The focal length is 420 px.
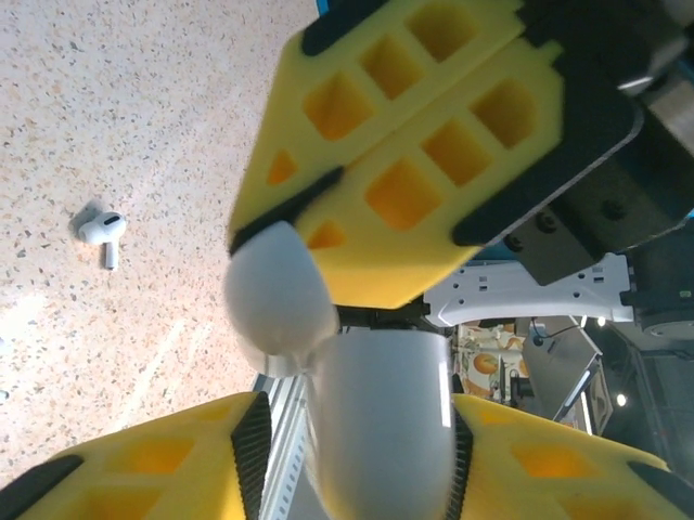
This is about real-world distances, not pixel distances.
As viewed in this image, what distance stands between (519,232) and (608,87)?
0.196 feet

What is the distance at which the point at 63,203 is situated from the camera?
0.21 meters

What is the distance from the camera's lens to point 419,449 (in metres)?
0.06

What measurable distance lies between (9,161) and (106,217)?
4.8 centimetres

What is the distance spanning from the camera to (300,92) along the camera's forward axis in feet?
0.24

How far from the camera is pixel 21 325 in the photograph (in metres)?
0.19

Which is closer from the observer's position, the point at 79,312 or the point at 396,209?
the point at 396,209

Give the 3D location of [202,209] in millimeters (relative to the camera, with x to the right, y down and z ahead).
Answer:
(-109, -38, 318)

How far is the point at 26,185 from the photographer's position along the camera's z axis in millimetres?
194

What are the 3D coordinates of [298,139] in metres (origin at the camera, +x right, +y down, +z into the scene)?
(-0.008, -0.020, 0.072)

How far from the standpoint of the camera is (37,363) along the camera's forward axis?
0.652 feet

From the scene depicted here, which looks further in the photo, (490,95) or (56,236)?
(56,236)

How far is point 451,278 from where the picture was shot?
46.0 cm

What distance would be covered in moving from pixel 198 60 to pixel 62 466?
315 mm

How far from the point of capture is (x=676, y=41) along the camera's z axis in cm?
7.5

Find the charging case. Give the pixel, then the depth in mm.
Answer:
(382, 417), 62 mm

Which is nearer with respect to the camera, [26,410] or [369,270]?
[369,270]
